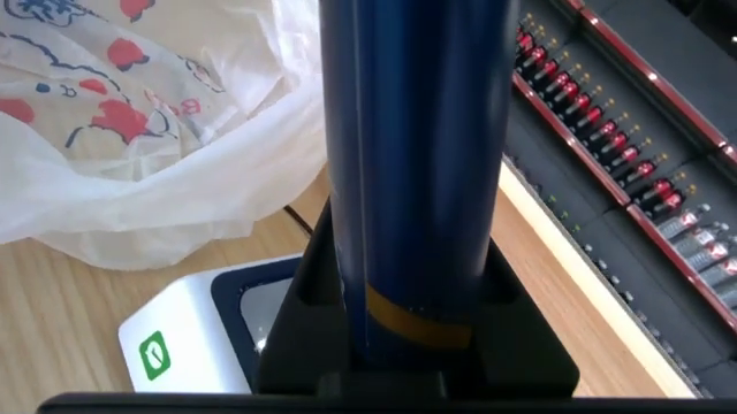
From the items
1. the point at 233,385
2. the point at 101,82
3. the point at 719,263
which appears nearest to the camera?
the point at 233,385

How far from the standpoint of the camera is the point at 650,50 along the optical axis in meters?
1.72

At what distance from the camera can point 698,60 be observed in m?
1.63

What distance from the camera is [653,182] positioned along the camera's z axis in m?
1.67

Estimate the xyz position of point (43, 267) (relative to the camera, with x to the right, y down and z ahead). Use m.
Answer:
(-0.150, 0.028, 0.171)

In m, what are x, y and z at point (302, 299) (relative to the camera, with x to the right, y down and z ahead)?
(-0.014, 0.020, 0.079)

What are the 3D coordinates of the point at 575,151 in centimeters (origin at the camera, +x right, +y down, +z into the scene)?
(98.3, -26.7, 177.0)

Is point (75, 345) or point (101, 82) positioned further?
point (101, 82)

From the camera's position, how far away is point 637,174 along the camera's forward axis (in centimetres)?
169.7

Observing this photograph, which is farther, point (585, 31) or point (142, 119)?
point (585, 31)

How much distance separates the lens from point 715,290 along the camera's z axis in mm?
1546

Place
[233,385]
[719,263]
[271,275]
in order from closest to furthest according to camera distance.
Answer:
[233,385] < [271,275] < [719,263]

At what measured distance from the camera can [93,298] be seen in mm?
178

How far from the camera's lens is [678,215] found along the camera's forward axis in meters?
1.61

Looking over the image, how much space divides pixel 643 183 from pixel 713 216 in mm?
297

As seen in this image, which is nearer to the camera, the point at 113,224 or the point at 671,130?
the point at 113,224

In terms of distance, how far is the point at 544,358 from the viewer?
0.225ft

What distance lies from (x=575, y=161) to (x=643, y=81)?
1.491 feet

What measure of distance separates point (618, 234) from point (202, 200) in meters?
2.12

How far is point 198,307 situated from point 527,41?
214.3 centimetres

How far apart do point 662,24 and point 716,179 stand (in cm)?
74.2

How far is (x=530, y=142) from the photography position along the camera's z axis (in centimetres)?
203.9
